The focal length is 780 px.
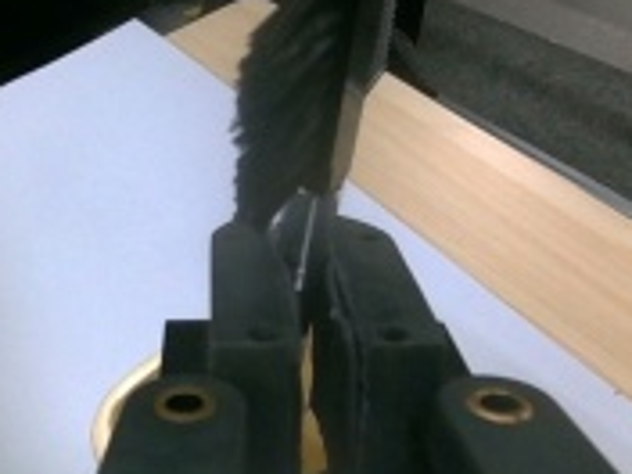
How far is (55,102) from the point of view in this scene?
0.478 m

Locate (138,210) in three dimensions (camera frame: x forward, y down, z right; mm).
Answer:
(412, -14, -97)

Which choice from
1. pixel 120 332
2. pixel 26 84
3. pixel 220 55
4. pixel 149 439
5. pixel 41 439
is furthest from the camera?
pixel 220 55

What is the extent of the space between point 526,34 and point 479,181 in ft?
4.191

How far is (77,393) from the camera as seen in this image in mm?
337

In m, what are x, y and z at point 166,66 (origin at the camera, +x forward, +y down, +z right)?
(0.498, -0.111, -0.098)

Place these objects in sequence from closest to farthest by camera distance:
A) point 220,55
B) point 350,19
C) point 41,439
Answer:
point 350,19, point 41,439, point 220,55

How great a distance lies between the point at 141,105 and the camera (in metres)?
0.471

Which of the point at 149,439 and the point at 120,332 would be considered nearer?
the point at 149,439

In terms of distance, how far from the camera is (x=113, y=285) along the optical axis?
1.241 ft

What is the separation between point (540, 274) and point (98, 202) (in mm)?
232

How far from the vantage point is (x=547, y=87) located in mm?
1506

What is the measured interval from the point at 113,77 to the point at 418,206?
0.704 feet

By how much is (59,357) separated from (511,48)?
1.403 metres

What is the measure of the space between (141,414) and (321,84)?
1.88 inches

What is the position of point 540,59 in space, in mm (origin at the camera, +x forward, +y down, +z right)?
(1561, -344, 426)

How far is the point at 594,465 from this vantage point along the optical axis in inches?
2.59

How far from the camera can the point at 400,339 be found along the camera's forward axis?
0.269 feet

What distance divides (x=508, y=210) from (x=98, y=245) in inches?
8.56

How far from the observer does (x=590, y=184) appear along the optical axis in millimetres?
1329

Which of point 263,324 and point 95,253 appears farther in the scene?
point 95,253

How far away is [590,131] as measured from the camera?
56.00 inches

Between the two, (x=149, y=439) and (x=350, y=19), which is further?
(x=350, y=19)
